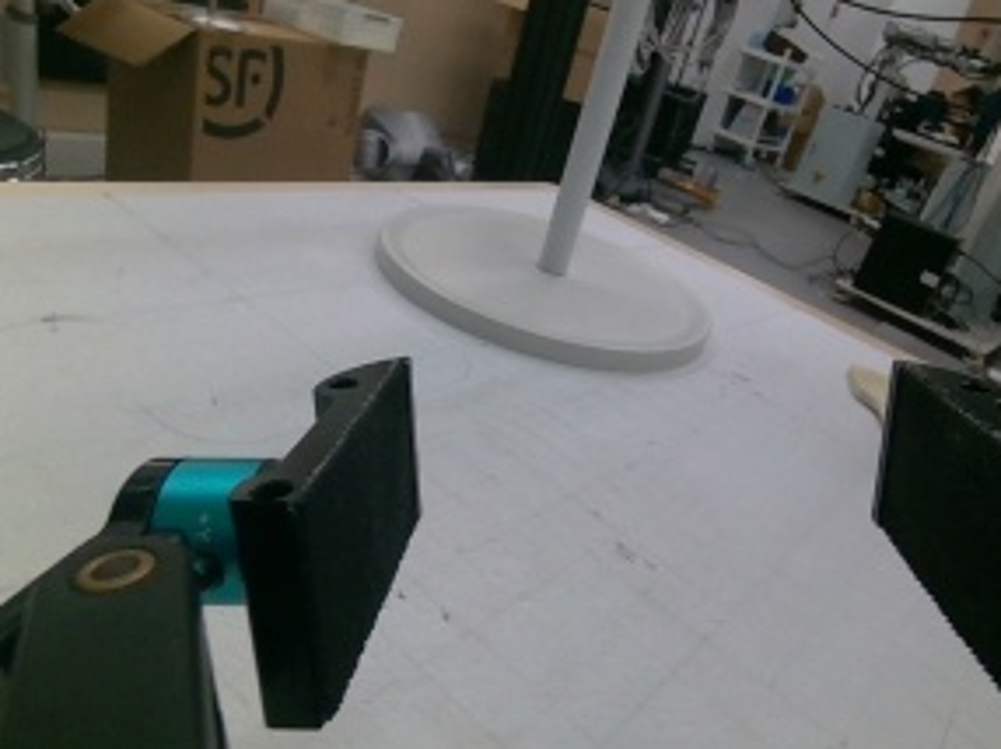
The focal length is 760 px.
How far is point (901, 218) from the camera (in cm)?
294.7
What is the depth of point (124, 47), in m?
1.508
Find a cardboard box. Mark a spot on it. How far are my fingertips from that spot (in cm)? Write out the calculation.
Where the fingertips would meet: at (642, 427), depth ≈ 11.4 cm
Cardboard box: at (236, 103), depth ≈ 165.4 cm
Forward = object depth − fingertip depth = 165.4 − 11.4 = 154.0 cm
Right of the fingertips ≈ -75.8 cm
Down from the fingertips ≈ -60.7 cm
Straight-line distance = √(forward² + right² + down²) = √(154.0² + (-75.8)² + (-60.7)²) = 182.1 cm
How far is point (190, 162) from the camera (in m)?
1.620
